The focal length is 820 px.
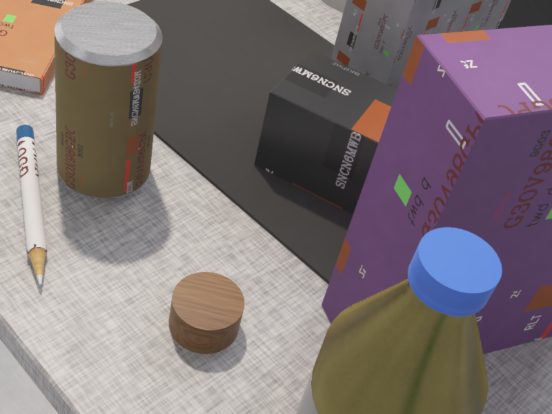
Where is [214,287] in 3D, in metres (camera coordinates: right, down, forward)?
(-0.038, 0.049, 0.503)

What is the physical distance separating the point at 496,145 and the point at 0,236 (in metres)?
0.327

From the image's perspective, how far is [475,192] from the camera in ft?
1.282

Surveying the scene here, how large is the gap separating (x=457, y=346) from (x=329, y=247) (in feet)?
0.921

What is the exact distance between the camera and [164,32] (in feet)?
2.360

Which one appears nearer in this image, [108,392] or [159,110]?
[108,392]

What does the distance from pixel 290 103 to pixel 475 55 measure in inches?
7.87

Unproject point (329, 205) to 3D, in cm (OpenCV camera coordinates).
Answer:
(3.9, -0.1, 60.3)

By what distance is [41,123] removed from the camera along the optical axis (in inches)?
24.21

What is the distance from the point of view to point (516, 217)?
1.386ft

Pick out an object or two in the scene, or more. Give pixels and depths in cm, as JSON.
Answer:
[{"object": "marker", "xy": [32, 199], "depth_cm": 54.3}, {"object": "can", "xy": [105, 97], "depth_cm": 50.4}, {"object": "cylinder", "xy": [205, 312], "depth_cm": 48.9}]

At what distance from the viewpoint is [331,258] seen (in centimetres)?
56.7

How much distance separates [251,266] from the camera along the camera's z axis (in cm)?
55.3

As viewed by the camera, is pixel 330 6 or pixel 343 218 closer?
pixel 343 218

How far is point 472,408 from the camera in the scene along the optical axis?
0.313m

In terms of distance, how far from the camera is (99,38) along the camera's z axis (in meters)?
0.497

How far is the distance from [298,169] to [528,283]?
191 mm

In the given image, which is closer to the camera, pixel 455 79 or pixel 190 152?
pixel 455 79
